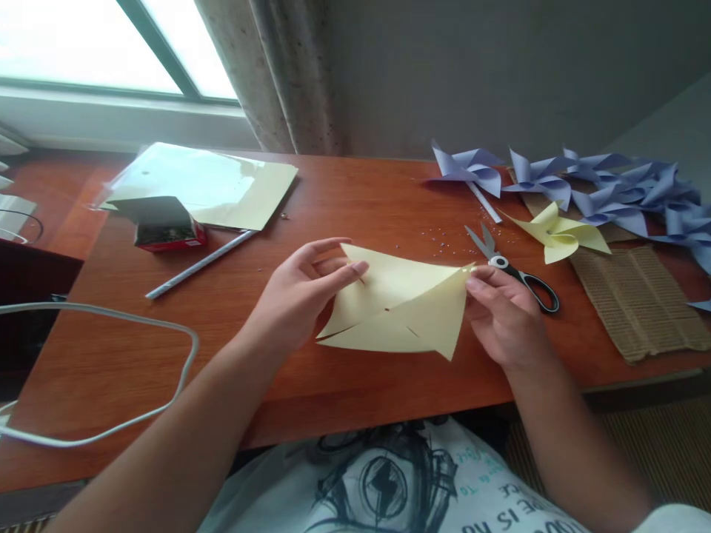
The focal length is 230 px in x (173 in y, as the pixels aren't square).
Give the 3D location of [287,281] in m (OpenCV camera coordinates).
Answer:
(-0.056, 0.017, 0.217)

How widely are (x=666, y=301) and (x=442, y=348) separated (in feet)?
1.33

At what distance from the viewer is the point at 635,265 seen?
0.31m

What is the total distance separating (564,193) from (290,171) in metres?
0.46

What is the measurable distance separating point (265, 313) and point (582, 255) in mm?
450

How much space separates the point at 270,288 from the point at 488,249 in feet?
0.94

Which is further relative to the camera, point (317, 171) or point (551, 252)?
point (317, 171)

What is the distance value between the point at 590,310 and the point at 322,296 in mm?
373

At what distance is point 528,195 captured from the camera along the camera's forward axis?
37.3 cm

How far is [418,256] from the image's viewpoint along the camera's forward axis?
1.043ft

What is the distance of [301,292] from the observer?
0.20 m

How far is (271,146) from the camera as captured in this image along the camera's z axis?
3.695 feet

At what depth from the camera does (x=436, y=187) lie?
376 millimetres

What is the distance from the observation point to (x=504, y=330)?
18.1cm

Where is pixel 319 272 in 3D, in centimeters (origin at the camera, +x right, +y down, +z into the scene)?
(-3.6, 0.8, 25.4)

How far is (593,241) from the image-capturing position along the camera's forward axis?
30.6 cm

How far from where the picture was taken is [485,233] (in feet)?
1.07

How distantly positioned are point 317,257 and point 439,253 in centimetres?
17.1

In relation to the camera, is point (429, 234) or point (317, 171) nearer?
point (429, 234)

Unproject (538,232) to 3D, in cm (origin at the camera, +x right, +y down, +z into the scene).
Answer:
(29.4, -7.3, 32.9)
